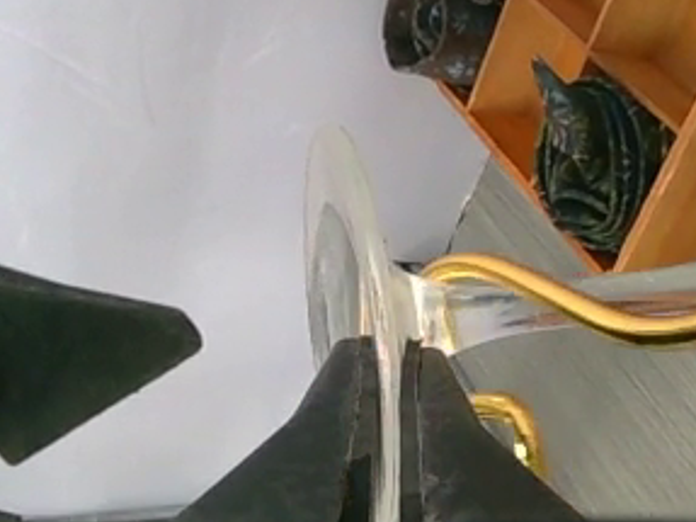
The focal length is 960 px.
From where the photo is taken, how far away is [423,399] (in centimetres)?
11.3

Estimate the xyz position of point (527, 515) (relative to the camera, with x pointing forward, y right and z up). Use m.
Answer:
(0.079, 0.015, -0.021)

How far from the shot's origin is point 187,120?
0.63 m

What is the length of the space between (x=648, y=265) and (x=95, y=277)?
39.8 centimetres

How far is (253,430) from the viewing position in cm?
85.0

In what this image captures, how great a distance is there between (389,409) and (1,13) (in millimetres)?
505

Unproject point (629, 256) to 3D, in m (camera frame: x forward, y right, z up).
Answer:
(0.448, 0.135, 0.002)

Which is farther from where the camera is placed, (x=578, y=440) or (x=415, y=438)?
(x=578, y=440)

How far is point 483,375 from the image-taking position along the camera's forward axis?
65.3 centimetres

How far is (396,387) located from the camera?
11.9cm

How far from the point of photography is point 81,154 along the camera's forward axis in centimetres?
62.2

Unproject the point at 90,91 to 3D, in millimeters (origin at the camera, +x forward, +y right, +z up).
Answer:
(597, -158, 105)

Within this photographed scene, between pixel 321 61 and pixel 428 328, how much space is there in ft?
1.67

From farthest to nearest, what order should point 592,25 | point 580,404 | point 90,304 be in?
point 580,404 > point 592,25 > point 90,304

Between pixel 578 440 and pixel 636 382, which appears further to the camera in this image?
pixel 578 440

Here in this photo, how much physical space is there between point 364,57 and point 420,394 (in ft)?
1.81

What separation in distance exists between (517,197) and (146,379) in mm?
396

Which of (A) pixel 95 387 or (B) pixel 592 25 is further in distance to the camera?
(B) pixel 592 25

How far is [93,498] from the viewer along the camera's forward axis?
837 millimetres

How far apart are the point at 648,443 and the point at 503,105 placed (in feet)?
0.71

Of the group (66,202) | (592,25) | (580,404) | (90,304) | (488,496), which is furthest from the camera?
(66,202)

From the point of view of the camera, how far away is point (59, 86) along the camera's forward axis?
588 mm

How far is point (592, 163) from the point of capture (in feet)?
1.47
